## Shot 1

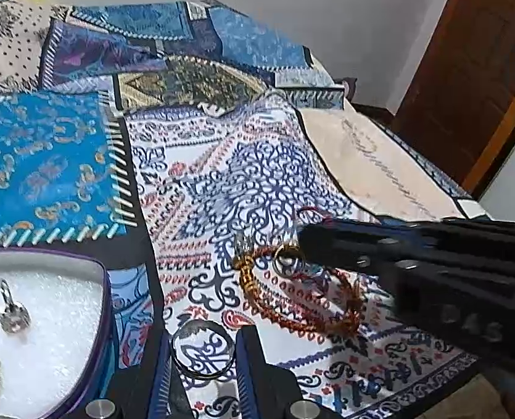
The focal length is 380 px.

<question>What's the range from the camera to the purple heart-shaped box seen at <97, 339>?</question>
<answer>0.146 m</answer>
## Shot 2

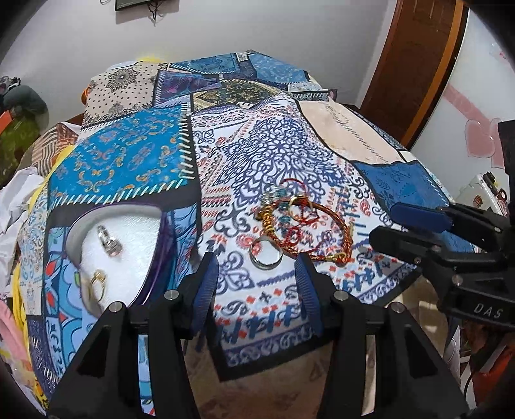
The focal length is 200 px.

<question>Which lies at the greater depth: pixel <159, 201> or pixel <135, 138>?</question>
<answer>pixel <135, 138></answer>
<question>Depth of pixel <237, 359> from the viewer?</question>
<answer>0.077 m</answer>
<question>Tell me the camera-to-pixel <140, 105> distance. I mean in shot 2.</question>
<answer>0.388 m</answer>
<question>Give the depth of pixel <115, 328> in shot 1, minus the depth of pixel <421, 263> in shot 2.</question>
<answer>0.093 m</answer>
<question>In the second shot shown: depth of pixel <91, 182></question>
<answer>0.176 m</answer>
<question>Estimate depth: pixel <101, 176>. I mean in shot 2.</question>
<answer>0.186 m</answer>
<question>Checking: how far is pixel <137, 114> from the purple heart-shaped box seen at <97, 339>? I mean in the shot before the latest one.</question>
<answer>0.235 m</answer>
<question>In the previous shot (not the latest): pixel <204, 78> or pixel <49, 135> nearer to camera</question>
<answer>pixel <49, 135></answer>
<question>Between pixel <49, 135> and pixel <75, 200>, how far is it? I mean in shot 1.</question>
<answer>0.082 m</answer>
